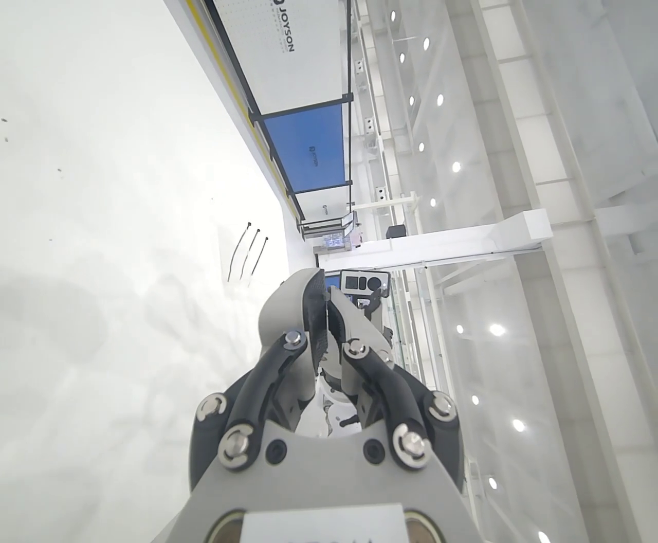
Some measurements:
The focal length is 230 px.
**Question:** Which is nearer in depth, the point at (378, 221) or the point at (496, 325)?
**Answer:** point at (496, 325)

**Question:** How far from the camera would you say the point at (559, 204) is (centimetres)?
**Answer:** 270

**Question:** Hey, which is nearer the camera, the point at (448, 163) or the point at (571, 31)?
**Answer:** point at (571, 31)

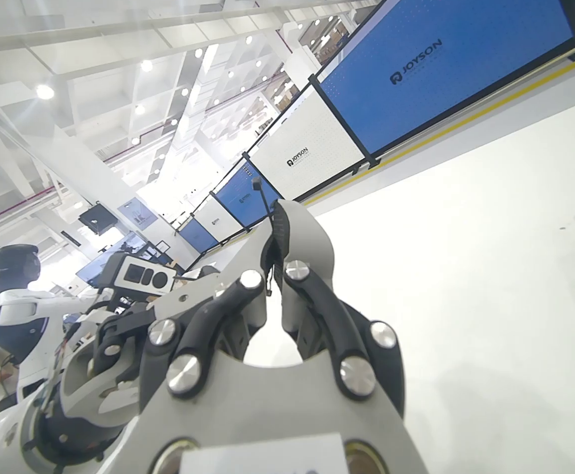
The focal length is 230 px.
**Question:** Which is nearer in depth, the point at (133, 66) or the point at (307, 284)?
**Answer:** point at (307, 284)

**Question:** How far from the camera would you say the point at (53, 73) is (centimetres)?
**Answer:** 229

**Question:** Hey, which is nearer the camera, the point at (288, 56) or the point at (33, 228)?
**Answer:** point at (33, 228)

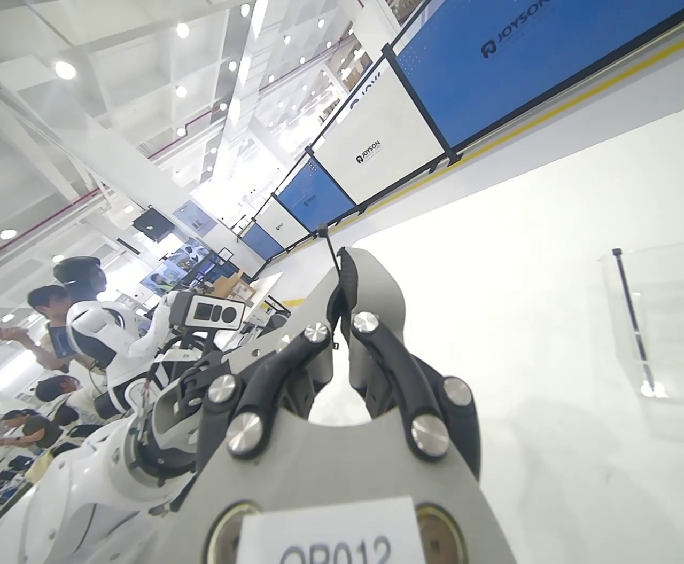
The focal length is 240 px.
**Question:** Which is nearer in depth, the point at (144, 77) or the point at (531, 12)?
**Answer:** point at (531, 12)

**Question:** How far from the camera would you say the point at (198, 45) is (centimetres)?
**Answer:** 329

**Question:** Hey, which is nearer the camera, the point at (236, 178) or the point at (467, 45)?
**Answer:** point at (467, 45)

